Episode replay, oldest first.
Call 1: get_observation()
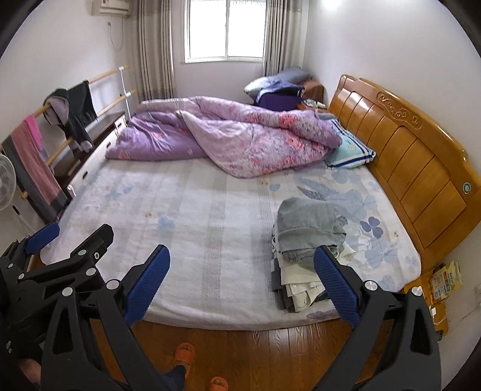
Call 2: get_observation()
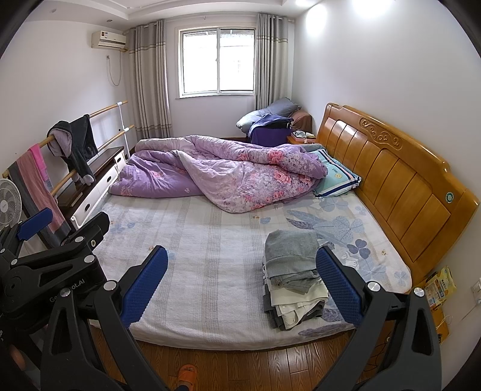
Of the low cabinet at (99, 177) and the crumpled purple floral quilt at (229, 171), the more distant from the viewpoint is the low cabinet.
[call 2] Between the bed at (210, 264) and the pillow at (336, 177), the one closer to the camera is the bed.
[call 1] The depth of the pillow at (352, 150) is 114 cm.
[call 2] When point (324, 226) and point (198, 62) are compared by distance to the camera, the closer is point (324, 226).
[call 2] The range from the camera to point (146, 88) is 269 cm.
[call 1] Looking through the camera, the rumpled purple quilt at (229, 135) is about 110 cm away.
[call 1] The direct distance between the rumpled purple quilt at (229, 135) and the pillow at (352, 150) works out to 89 cm.
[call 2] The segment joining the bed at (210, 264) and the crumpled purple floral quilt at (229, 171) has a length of 66 cm.
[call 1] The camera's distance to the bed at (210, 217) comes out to 84 cm.
